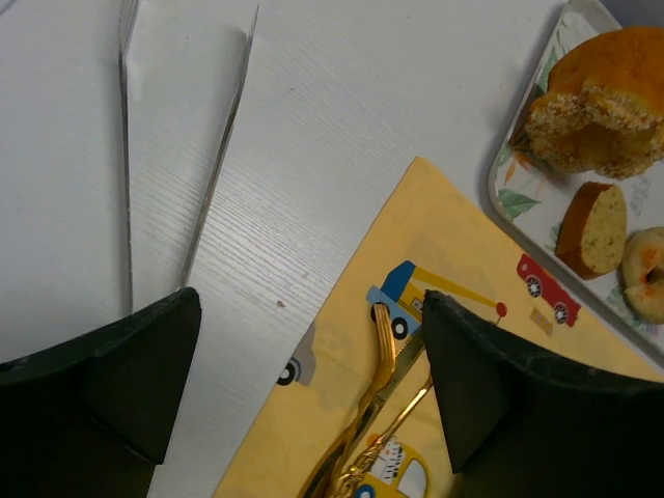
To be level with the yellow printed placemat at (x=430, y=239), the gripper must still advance 15.9 cm.
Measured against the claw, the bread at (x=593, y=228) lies right.
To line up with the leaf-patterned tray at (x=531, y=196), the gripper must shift right.
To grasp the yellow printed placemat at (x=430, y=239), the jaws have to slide right.
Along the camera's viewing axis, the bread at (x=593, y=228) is 41.4 cm out.
